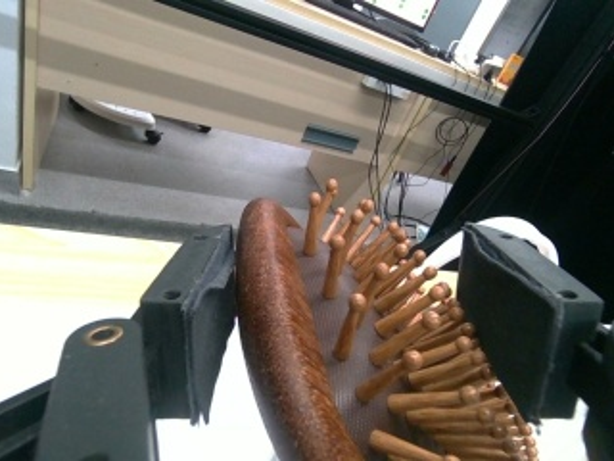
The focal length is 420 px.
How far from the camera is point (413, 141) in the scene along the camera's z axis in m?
1.533

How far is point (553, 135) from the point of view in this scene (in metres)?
1.211

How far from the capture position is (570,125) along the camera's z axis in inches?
47.48

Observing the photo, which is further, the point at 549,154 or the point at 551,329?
the point at 549,154

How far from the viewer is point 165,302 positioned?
69mm

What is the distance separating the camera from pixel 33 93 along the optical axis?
1.073 meters

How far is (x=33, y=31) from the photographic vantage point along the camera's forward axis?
0.997 meters

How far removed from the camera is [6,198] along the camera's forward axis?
115.6 centimetres

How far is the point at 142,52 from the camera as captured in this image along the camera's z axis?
110.5 centimetres

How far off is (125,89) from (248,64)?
351 millimetres

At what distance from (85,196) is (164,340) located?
1400 millimetres

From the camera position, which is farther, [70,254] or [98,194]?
[98,194]

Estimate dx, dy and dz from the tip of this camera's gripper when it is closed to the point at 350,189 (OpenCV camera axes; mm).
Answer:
(170, -178, 1618)

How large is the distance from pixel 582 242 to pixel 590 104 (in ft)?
1.362

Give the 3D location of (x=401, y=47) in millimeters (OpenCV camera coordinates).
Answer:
(300, -581, 1317)

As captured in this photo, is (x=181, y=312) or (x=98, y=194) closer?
(x=181, y=312)

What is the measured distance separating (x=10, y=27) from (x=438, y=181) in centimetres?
150.2

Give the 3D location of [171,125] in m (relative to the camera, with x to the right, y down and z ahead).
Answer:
(-0.619, -0.478, 1.897)

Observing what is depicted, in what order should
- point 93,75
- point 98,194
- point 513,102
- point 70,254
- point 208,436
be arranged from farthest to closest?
point 98,194
point 513,102
point 93,75
point 70,254
point 208,436

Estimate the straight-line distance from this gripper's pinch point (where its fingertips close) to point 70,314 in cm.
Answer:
19.5

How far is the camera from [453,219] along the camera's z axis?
1.423 meters

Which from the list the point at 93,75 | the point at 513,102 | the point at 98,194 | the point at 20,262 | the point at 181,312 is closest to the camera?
the point at 181,312

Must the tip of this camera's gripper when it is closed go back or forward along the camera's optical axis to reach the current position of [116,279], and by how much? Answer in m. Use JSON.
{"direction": "forward", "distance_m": 0.179}

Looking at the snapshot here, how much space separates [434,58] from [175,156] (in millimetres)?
1049

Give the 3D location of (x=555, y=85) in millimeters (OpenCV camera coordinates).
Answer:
(707, -412, 1181)

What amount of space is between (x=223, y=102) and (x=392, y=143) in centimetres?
62.3

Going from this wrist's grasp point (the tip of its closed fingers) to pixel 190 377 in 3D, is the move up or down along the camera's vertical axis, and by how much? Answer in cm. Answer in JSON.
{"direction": "down", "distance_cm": 1.8}
